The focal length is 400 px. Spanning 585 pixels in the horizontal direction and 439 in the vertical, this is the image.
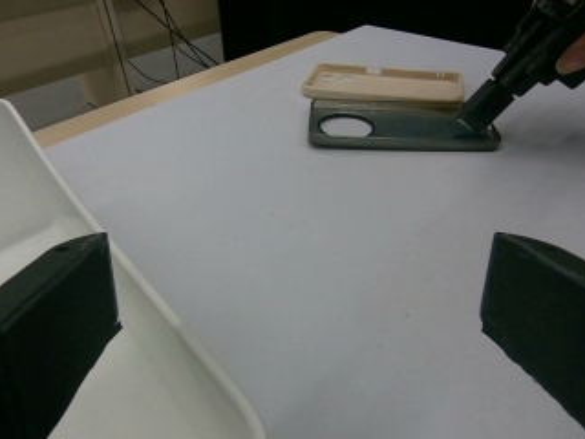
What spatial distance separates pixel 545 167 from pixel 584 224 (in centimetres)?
7.1

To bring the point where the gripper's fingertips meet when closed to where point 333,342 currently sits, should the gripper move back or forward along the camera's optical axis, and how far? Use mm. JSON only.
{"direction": "forward", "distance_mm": 96}

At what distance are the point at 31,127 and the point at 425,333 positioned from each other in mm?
2238

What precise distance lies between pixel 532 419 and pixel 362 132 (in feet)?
0.879

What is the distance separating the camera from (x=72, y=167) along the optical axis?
34.3cm

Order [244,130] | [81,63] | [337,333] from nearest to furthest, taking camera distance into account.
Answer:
1. [337,333]
2. [244,130]
3. [81,63]

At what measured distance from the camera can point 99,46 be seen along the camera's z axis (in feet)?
4.927

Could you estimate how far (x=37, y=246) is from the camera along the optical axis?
261 millimetres

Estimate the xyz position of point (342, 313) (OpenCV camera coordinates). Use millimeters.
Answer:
(28, 53, 224)

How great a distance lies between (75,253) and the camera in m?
0.077

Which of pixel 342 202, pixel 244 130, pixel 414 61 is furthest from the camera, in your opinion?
pixel 414 61

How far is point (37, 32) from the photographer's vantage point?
133.5 cm

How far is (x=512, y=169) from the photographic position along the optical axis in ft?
1.097

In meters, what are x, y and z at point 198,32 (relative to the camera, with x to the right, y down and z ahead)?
(-0.419, -0.833, 1.733)

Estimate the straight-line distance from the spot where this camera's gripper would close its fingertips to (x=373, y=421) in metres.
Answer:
0.110

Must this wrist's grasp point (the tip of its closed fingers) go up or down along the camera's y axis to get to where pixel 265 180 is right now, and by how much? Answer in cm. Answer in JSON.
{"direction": "up", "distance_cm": 4.0}

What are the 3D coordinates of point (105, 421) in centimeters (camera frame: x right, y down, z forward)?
(-8.7, 9.3, 17.7)

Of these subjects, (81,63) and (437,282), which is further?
(81,63)

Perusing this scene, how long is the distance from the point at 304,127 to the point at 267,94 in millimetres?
93

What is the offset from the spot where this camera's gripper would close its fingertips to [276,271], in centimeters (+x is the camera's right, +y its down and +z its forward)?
(-1.2, 2.5, 13.4)

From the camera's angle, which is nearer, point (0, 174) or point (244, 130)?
point (0, 174)

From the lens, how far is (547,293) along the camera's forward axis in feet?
0.259

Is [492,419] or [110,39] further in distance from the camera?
[110,39]

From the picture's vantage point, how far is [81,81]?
2.004 metres

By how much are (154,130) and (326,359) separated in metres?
0.298

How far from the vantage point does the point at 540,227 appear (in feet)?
0.920

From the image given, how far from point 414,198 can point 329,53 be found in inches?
13.01
